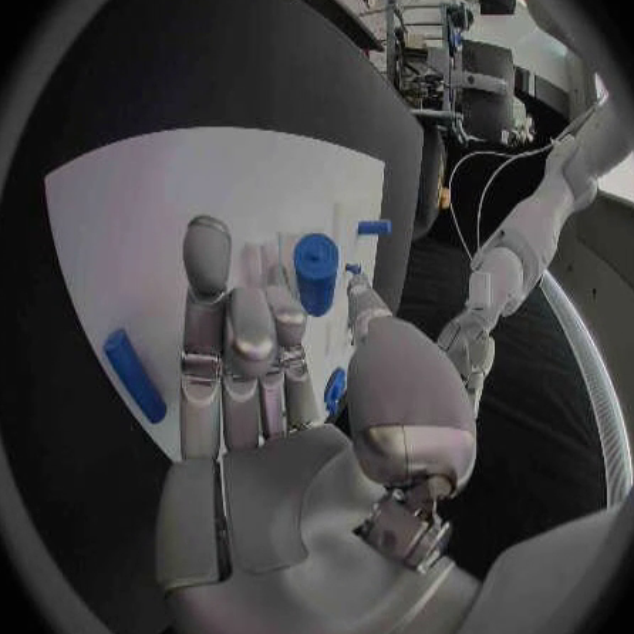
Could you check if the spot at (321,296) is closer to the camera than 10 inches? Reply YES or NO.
YES

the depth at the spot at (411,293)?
~59 inches

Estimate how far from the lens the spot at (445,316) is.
~50 inches

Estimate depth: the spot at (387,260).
~17 inches

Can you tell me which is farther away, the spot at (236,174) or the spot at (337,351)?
the spot at (337,351)

